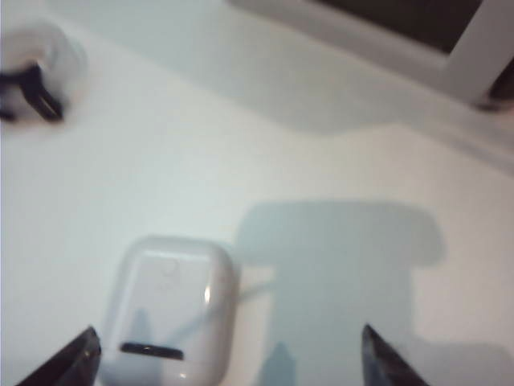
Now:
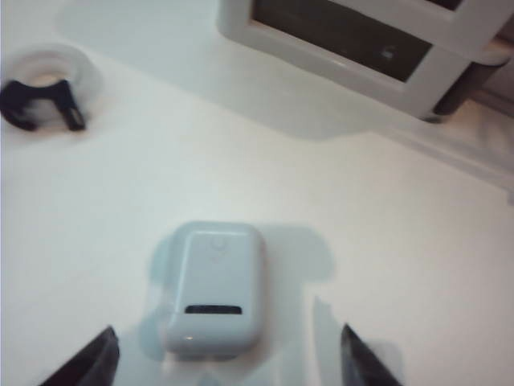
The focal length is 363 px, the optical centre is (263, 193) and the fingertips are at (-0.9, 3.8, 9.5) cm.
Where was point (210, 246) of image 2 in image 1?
[159, 272]
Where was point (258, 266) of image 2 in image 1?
[211, 301]
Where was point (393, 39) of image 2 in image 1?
out of view
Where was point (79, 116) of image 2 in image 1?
[51, 105]
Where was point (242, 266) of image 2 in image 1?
[193, 299]
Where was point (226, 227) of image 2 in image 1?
[184, 246]
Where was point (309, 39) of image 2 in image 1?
[330, 3]
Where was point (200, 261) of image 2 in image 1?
[145, 289]
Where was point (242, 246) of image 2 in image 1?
[195, 274]
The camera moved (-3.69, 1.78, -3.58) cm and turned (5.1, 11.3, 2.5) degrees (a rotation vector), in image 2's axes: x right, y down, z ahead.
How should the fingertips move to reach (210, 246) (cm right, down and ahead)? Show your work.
Same point in image 1: (159, 272)
Lens distortion: small
Corrected for the turn = (159, 272) rotated by (-5.1, -11.3, -2.5) degrees = (77, 321)
Parallax in x = 77 - 210 = -133 px
Pixels from centre = 77 - 263 = -186 px
Depth = (focal length * move right - pixels from centre * move ahead) / parallax = (363 * (-3.69) - (-186) * (-3.58)) / (-133) = (-1339.47 - 665.88) / (-133) = -2005.35 / (-133) = 15.1 cm
Right of the camera = (x - centre x) * depth / focal length = (210 - 263) * 15.1 / 363 = -2.2 cm
Down from the camera = (y - centre y) * depth / focal length = (246 - 193) * 15.1 / 363 = 2.2 cm
Offset = (right, down, depth) - fingertips = (-2.2, 2.2, 15.1) - (-0.9, 3.8, 9.5) = (-1.3, -1.6, 5.6) cm
Between the fingers? no
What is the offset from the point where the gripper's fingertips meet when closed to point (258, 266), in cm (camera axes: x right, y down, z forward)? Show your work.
Same point in image 1: (211, 301)
Lens distortion: small
Corrected for the turn = (211, 301) rotated by (-5.1, -11.3, -2.5) degrees = (138, 348)
Parallax in x = 138 - 258 = -120 px
Pixels from centre = 138 - 263 = -125 px
Depth = (focal length * move right - pixels from centre * move ahead) / parallax = (363 * (-3.69) - (-125) * (-3.58)) / (-120) = (-1339.47 - 447.5) / (-120) = -1786.97 / (-120) = 14.9 cm
Right of the camera = (x - centre x) * depth / focal length = (258 - 263) * 14.9 / 363 = -0.2 cm
Down from the camera = (y - centre y) * depth / focal length = (266 - 193) * 14.9 / 363 = 3.0 cm
Offset = (right, down, depth) - fingertips = (-0.2, 3.0, 14.9) - (-0.9, 3.8, 9.5) = (0.7, -0.8, 5.4) cm
Between the fingers? no
